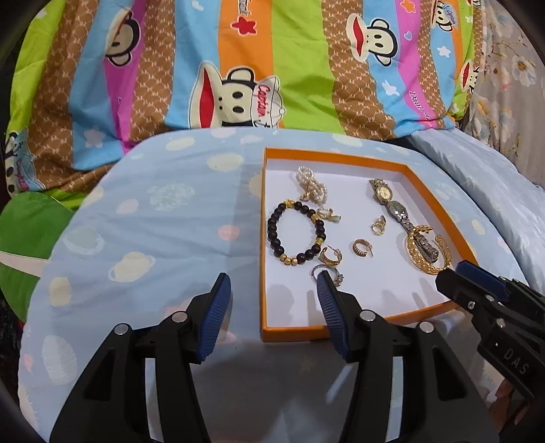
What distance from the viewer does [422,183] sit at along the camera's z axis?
223 millimetres

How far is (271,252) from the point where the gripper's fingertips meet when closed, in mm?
40

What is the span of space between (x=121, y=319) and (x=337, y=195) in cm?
24.4

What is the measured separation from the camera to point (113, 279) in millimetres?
133

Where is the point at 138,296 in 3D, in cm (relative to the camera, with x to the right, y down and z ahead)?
(-10.1, 5.6, 12.8)

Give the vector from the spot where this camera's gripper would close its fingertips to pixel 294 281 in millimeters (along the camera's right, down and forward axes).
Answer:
(16, 10, 20)

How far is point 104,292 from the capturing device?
0.123 meters

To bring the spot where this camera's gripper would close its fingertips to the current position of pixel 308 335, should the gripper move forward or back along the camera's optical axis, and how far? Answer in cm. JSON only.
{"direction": "back", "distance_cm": 2.1}

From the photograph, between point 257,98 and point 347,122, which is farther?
point 347,122

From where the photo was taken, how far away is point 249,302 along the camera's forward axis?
0.137m

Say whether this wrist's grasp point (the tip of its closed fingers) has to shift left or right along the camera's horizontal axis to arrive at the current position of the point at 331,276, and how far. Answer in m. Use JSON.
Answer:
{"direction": "right", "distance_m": 0.046}

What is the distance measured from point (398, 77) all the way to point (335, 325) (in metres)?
0.731

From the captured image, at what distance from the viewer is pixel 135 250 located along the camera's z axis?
0.157 meters

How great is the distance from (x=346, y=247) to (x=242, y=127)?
0.311 meters

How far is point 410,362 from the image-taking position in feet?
0.174

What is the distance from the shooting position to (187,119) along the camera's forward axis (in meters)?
0.392

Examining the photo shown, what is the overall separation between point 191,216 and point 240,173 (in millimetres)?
89

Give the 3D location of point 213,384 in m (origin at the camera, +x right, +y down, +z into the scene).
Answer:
(-0.035, 0.096, 0.093)

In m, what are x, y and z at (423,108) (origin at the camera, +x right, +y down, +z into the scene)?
(0.499, -0.373, 0.478)

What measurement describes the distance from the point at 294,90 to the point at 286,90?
0.019 m

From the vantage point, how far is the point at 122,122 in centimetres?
37.5

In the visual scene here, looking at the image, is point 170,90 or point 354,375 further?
point 170,90

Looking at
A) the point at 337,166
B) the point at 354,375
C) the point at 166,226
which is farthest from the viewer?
the point at 337,166

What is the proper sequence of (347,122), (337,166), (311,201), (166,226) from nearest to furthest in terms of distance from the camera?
(166,226)
(311,201)
(337,166)
(347,122)

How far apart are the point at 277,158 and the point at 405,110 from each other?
0.480 meters

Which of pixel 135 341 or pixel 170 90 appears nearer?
pixel 135 341

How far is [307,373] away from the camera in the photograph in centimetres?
10.3
